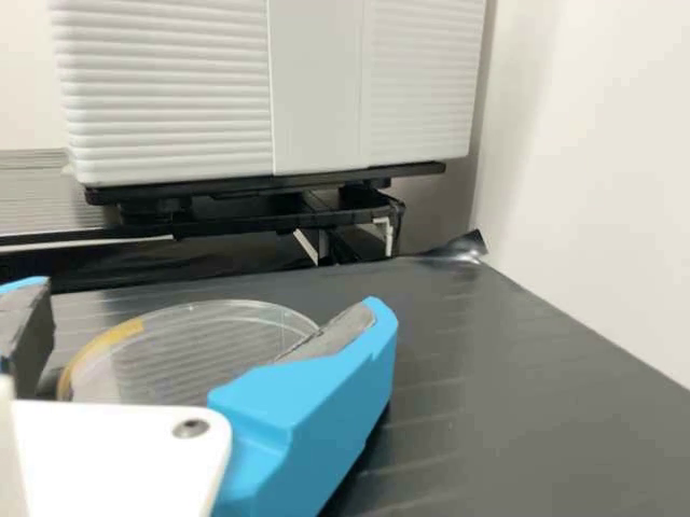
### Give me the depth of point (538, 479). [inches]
5.3 inches

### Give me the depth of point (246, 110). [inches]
12.8 inches

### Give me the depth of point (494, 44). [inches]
16.3 inches

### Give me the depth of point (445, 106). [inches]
15.7 inches

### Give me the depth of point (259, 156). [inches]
13.4 inches

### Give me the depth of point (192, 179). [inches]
12.8 inches

